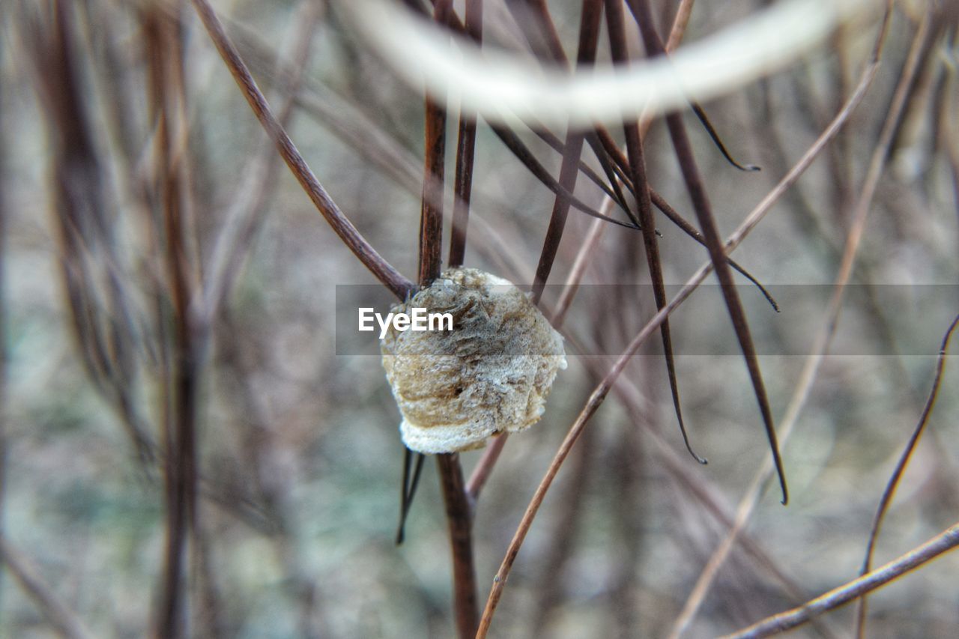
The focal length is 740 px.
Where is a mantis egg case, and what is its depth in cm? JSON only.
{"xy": [470, 364], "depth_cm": 10.5}
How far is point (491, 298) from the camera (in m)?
0.10
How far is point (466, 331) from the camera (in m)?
0.10
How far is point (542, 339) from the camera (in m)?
0.11
